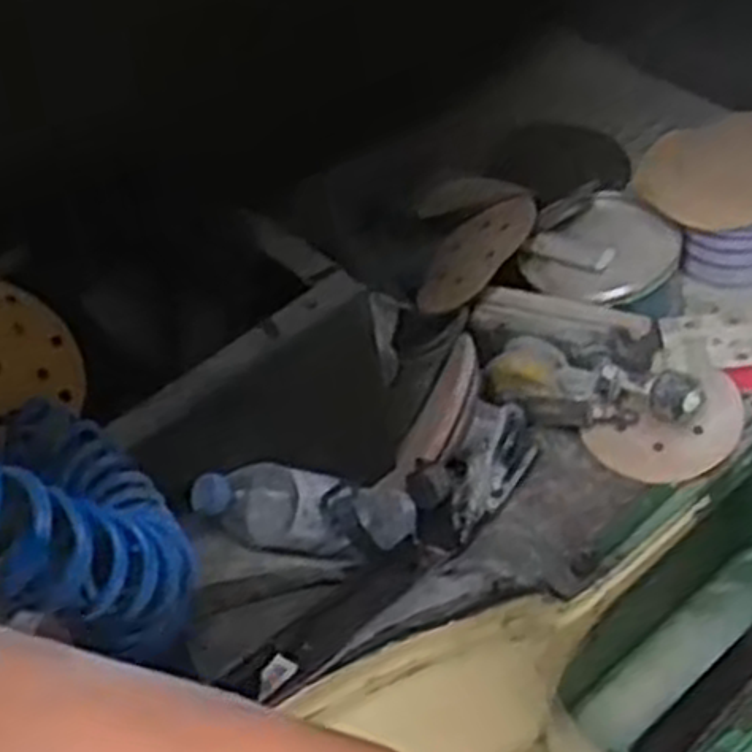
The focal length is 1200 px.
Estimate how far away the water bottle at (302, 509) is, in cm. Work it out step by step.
Edges: (190, 491), (414, 535)
True size ≈ 17.7 cm
Apparent size = √((414 − 190)² + (535 − 491)²) = 228 px
Distance = focal length × true size ÷ apparent size = 1200 × 17.7 ÷ 228 = 93.2 cm
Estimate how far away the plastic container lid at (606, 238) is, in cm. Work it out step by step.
Edges: (520, 255), (681, 255)
True size ≈ 15.4 cm
Apparent size = 681 − 520 = 161 px
Distance = focal length × true size ÷ apparent size = 1200 × 15.4 ÷ 161 = 114.8 cm
